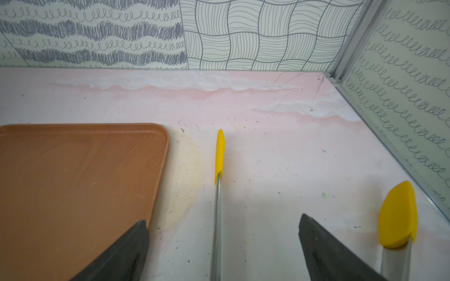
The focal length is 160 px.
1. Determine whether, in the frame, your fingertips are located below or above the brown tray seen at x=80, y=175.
In the frame, the fingertips are below the brown tray seen at x=80, y=175.
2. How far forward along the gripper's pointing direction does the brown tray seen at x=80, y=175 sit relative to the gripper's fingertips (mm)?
Still 89 mm.
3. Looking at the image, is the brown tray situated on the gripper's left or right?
Left, judging by the image.
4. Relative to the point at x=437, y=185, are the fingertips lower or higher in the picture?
The fingertips are lower in the picture.
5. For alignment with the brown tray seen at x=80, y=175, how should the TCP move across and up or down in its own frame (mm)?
Move 175 mm to the left and 36 mm down.
